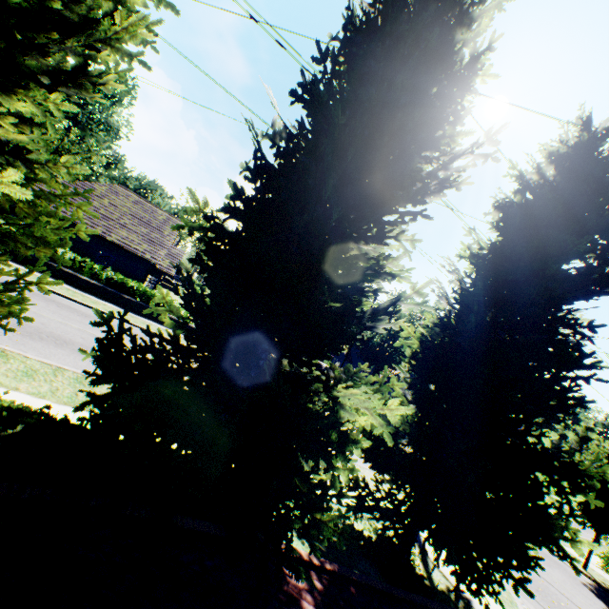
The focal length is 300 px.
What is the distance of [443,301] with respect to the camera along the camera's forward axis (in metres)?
8.38

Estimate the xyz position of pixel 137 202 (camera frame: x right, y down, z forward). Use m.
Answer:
(-13.90, -8.51, 25.34)

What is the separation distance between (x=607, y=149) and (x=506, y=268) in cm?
453

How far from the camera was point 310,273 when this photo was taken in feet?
13.9

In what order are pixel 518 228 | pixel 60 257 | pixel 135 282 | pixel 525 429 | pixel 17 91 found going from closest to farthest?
pixel 17 91 → pixel 60 257 → pixel 525 429 → pixel 518 228 → pixel 135 282

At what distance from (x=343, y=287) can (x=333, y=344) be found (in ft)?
3.60

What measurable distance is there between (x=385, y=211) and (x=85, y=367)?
9583mm

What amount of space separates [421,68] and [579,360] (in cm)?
590

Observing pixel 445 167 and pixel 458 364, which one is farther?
pixel 458 364

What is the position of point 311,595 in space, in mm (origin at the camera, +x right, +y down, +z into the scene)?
(96, 3901, 4086)

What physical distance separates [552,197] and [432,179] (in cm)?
420

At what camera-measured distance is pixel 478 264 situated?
296 inches

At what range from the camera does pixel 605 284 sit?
681cm

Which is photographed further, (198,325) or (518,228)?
(518,228)

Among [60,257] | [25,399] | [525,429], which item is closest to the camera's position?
[60,257]

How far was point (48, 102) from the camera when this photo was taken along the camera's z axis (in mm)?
3873

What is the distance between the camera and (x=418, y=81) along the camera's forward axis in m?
4.67

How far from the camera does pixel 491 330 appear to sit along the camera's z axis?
24.7 feet

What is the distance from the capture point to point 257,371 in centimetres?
521

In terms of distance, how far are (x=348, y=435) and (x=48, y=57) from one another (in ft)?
22.4

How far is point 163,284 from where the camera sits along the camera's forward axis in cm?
5006

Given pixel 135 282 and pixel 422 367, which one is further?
pixel 135 282

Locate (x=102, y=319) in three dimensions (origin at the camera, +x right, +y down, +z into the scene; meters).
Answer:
(-2.68, 0.20, 4.03)
